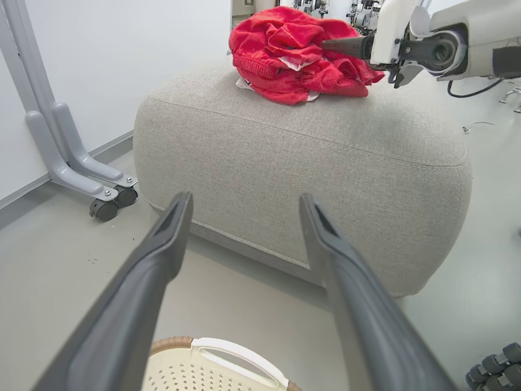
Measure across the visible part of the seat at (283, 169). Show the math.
Real size: about 52.1 cm
Edges: (134, 140), (468, 206)
Size in pixels = sqrt((468 - 134)^2 + (206 - 140)^2) = 340 px
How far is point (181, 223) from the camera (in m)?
0.09
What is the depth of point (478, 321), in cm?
48.9
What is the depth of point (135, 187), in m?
0.77
